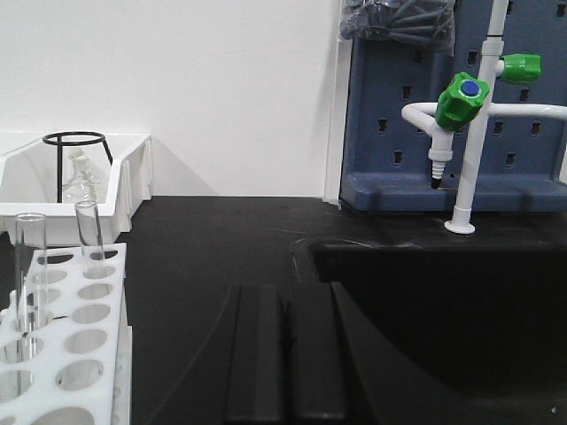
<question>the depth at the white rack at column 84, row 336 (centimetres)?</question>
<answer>approximately 26.4 cm</answer>
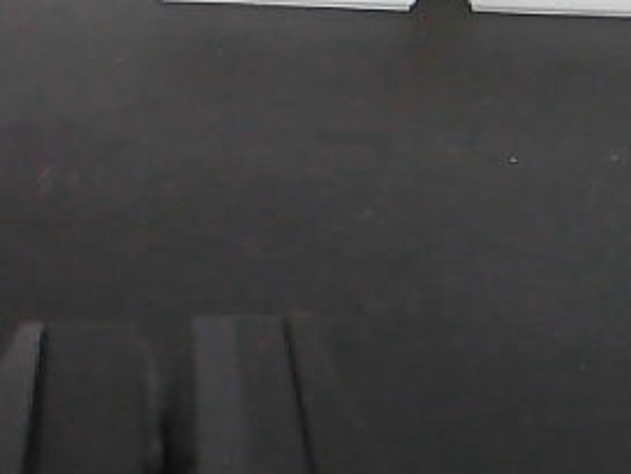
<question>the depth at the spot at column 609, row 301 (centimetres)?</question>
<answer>approximately 40.0 cm</answer>
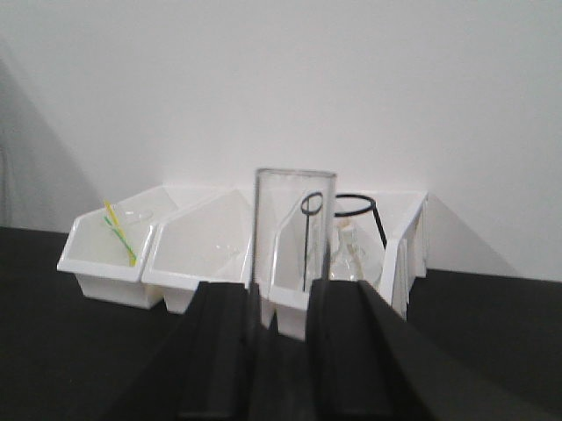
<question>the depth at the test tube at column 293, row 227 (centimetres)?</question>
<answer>approximately 12.1 cm</answer>
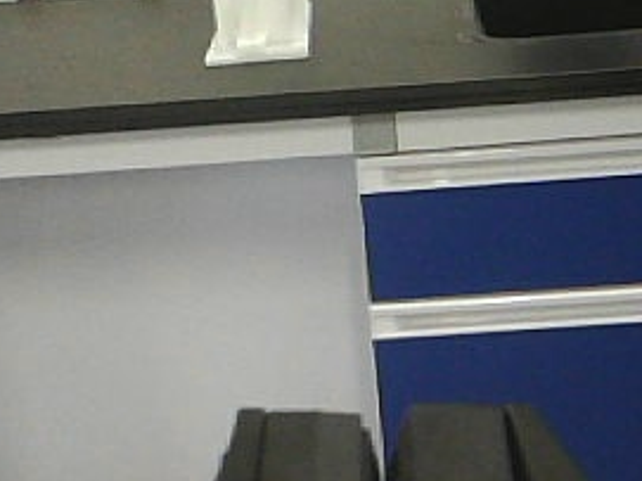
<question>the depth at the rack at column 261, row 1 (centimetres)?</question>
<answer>approximately 110.0 cm</answer>
